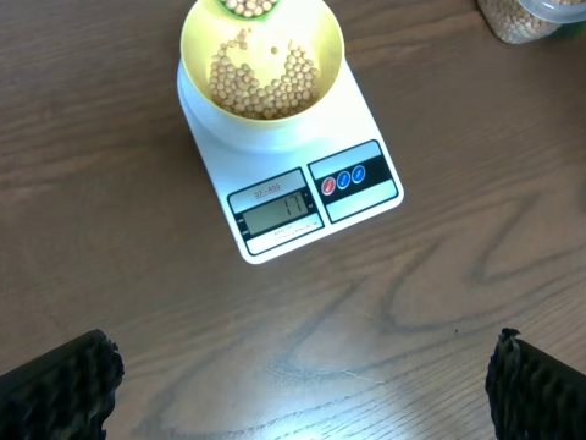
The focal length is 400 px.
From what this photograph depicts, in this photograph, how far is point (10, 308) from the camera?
1.055 ft

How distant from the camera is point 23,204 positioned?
0.337 m

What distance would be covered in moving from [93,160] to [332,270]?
0.748 feet

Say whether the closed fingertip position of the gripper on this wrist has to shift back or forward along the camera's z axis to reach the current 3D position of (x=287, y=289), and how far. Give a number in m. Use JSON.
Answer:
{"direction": "forward", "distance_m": 0.245}

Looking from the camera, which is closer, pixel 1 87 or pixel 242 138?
pixel 242 138

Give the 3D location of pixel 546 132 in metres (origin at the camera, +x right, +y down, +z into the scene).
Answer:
(0.255, -0.088, 0.386)

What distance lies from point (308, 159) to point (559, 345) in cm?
28.1

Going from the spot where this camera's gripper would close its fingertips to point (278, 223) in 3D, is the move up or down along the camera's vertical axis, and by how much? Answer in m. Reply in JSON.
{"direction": "up", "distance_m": 0.031}

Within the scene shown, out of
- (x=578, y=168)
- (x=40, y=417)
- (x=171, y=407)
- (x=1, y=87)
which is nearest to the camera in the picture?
(x=40, y=417)

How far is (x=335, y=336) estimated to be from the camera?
335mm

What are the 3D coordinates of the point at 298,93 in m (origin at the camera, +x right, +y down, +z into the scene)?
(0.005, -0.102, 0.321)

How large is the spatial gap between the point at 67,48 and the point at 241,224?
0.758 feet

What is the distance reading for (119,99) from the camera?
14.19 inches

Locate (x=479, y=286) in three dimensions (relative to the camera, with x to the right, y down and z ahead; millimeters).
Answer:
(169, 60, 351)

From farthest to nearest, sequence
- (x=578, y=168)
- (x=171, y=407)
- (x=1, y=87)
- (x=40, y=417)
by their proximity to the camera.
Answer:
(x=578, y=168) > (x=1, y=87) > (x=171, y=407) > (x=40, y=417)

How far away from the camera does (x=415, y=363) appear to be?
1.099 feet

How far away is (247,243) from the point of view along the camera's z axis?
1.073ft

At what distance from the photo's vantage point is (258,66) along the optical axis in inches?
12.99

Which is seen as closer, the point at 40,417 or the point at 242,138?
the point at 40,417

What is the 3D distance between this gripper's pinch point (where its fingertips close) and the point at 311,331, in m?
0.247

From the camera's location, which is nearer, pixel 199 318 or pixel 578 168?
pixel 199 318

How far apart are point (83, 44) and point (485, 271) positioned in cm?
42.2

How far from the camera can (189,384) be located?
0.320m

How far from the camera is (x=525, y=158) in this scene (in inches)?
14.92

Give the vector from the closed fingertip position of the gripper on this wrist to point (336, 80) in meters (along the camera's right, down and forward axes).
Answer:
(0.028, -0.134, 0.188)

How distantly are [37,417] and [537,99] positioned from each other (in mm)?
464

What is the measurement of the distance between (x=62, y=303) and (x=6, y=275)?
51mm
